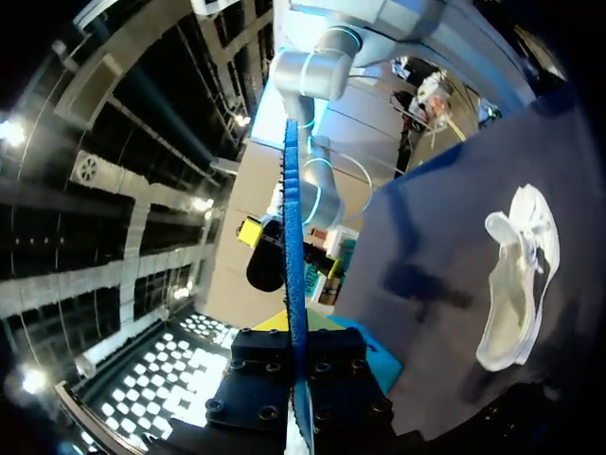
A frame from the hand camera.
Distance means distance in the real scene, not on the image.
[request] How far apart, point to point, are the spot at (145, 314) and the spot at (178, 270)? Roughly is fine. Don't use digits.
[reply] Two hundred two centimetres
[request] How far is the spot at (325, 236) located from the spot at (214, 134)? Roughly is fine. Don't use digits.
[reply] Five hundred eighteen centimetres
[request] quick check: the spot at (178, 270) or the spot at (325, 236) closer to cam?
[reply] The spot at (325, 236)
